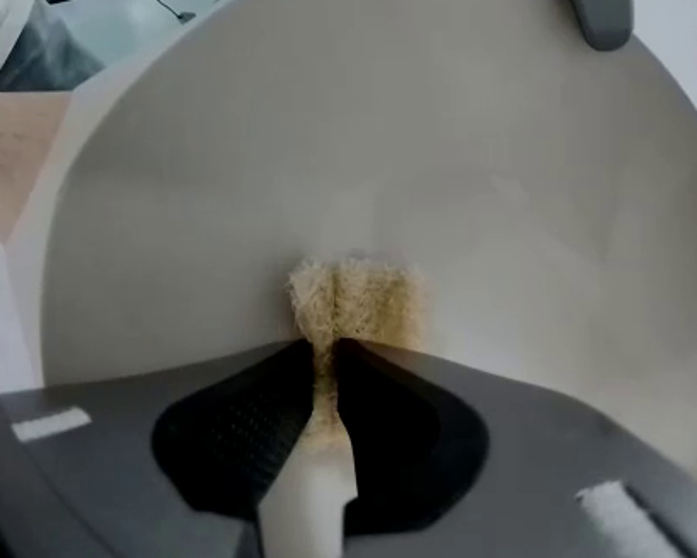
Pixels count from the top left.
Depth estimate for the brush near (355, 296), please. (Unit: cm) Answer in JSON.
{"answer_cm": 12.3}
